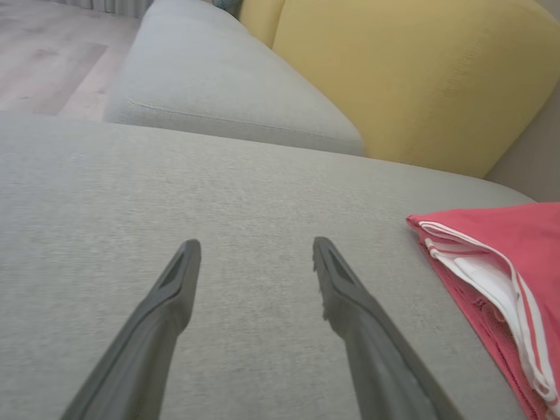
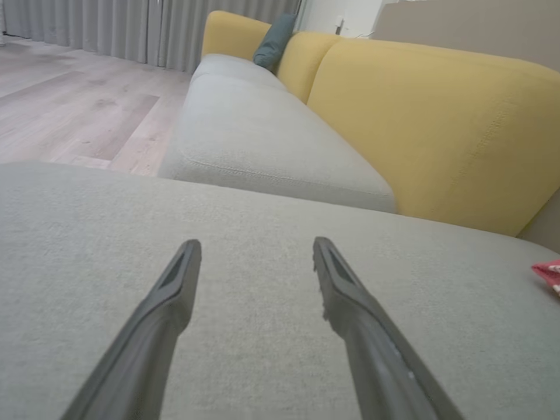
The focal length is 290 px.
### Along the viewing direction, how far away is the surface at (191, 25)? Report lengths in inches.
~123.0 inches

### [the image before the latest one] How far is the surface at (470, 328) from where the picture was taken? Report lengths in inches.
~8.8 inches

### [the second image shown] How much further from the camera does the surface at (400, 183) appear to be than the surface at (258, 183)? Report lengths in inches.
~7.3 inches

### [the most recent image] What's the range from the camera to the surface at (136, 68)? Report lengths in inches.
~111.6 inches

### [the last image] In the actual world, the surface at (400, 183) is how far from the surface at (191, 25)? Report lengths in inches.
~131.0 inches

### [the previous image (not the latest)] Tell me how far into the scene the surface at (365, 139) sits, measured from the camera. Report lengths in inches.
~29.7 inches

